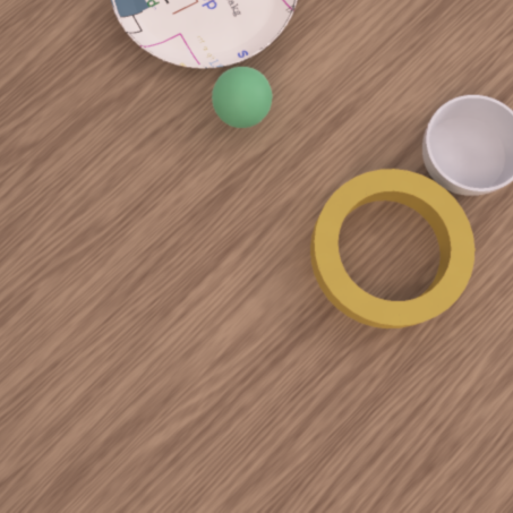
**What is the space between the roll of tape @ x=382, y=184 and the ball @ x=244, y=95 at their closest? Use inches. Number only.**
3

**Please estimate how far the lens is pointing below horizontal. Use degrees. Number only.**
79

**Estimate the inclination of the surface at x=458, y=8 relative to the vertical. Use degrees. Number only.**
90

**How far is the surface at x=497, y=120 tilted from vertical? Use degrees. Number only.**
13

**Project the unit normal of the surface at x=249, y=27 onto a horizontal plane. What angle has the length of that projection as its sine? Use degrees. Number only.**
0

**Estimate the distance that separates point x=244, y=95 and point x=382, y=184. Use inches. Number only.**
4

